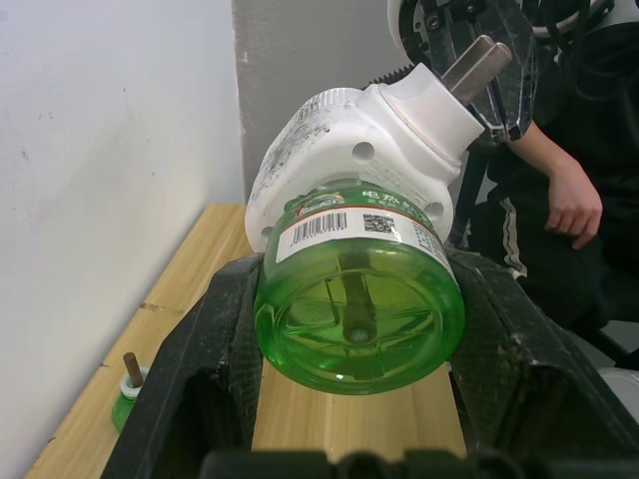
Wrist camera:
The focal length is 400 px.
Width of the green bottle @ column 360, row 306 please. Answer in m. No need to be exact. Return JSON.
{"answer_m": 0.04}
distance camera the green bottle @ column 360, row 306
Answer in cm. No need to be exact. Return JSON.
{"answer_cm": 8}
